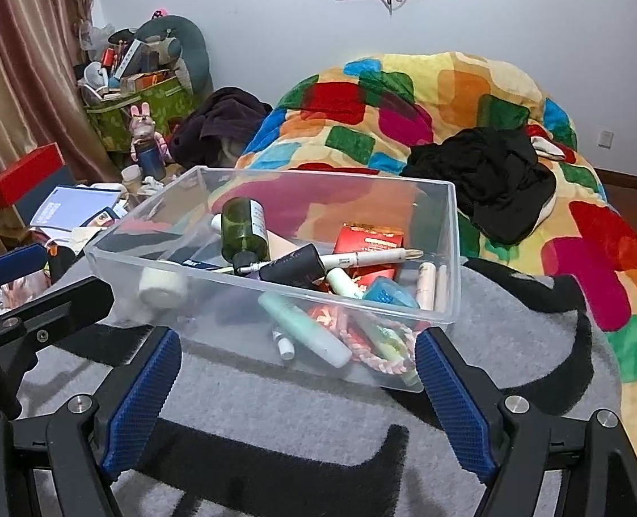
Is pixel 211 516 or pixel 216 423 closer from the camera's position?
pixel 211 516

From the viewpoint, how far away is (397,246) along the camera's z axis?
0.287 meters

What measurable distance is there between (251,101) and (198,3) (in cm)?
101.9

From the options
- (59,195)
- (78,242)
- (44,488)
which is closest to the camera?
(44,488)

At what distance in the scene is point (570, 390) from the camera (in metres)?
0.179

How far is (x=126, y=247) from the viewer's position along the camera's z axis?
0.260m

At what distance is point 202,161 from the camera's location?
1013 mm

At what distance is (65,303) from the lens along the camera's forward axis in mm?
110

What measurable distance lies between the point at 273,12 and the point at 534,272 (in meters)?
1.668

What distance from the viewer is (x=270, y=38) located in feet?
5.011

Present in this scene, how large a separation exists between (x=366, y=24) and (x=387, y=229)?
152.7 centimetres

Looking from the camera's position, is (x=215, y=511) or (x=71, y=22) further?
(x=71, y=22)

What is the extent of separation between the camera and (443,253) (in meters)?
0.254

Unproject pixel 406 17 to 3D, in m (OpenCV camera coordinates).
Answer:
(0.431, -1.099, 1.304)

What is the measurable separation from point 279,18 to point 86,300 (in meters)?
1.796

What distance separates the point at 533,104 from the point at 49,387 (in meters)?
1.040

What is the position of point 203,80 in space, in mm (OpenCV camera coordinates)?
(-593, -930, 1596)

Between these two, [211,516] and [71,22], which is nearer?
[211,516]

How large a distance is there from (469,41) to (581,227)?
4.206ft

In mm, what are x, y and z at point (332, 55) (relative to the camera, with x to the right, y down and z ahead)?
(84, -998, 1528)

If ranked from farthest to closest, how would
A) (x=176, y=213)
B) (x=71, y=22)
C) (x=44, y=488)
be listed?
(x=71, y=22) > (x=176, y=213) > (x=44, y=488)

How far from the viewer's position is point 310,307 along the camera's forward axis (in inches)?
7.10

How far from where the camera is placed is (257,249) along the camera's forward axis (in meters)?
0.295
